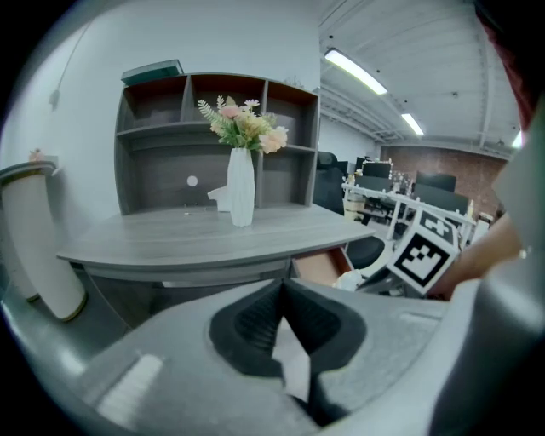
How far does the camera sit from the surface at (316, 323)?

The distance between the camera and the surface at (316, 323) comes out to 6.7cm.

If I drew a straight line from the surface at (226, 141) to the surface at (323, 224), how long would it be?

Between the surface at (226, 141) and the surface at (323, 224), the distance is 37.6cm.

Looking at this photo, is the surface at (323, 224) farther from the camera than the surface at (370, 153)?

No.

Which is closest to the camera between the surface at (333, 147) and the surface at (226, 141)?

Depth-wise, of the surface at (333, 147) and the surface at (226, 141), the nearer is the surface at (226, 141).

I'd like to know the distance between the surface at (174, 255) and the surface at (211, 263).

A straight line from the surface at (174, 255) to the surface at (211, 263) would be 8.2cm long.

